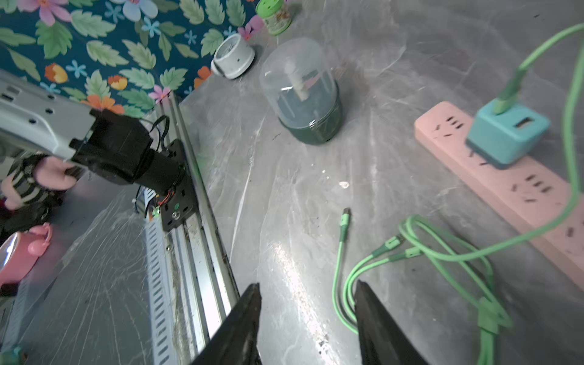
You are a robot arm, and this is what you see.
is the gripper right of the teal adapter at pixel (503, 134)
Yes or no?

No

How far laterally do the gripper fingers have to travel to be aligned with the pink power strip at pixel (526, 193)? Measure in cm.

Something like 18.8 cm to the right.

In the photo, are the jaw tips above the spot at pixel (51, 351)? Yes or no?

Yes.

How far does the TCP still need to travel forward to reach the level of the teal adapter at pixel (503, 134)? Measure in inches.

3.8 in from the fingertips.

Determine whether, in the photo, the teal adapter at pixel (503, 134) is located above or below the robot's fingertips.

In the photo, the teal adapter at pixel (503, 134) is above the robot's fingertips.

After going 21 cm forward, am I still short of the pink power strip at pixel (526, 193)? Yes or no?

No

